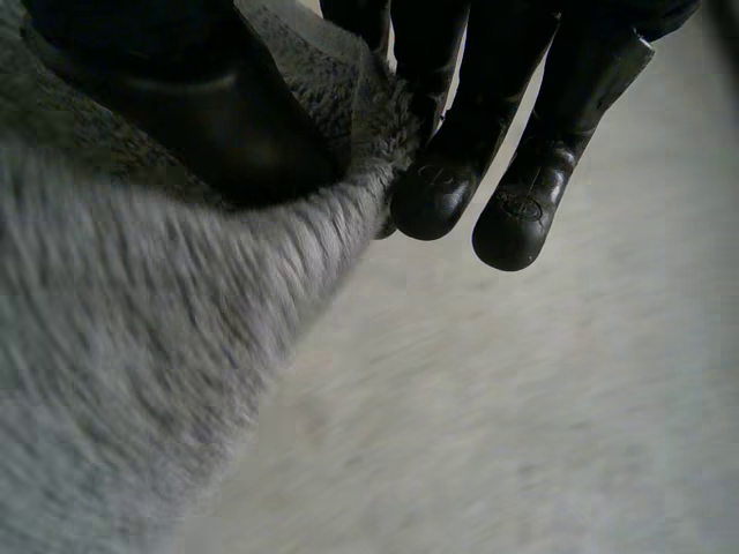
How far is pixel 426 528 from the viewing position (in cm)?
58.6

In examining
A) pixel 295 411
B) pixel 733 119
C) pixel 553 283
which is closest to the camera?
pixel 295 411

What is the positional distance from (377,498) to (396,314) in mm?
244

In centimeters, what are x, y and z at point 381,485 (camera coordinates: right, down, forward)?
(2.1, 27.5, 58.6)

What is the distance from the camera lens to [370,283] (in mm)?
663

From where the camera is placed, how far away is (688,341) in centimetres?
79.7

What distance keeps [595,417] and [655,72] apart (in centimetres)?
78.3

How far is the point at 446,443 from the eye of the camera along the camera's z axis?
0.625m

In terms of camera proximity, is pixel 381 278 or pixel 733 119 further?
pixel 733 119

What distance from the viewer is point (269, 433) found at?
1.867 ft

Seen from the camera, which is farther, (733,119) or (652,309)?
(733,119)

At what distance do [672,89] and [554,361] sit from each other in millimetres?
719

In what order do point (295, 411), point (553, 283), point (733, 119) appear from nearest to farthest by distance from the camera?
1. point (295, 411)
2. point (553, 283)
3. point (733, 119)

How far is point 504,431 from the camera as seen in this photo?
25.73 inches

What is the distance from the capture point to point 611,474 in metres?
0.681

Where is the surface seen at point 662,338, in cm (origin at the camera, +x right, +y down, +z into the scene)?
(51.5, 11.4, 78.2)

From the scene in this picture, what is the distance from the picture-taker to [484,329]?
69.2 cm

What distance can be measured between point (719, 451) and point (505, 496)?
410 millimetres

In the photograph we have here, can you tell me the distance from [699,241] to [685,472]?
0.433 m

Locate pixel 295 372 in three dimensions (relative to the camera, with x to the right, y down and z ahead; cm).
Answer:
(-9.3, 13.0, 60.0)

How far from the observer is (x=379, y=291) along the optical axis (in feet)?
2.177

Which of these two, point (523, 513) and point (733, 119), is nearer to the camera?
point (523, 513)

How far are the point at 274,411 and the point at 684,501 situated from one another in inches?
25.62
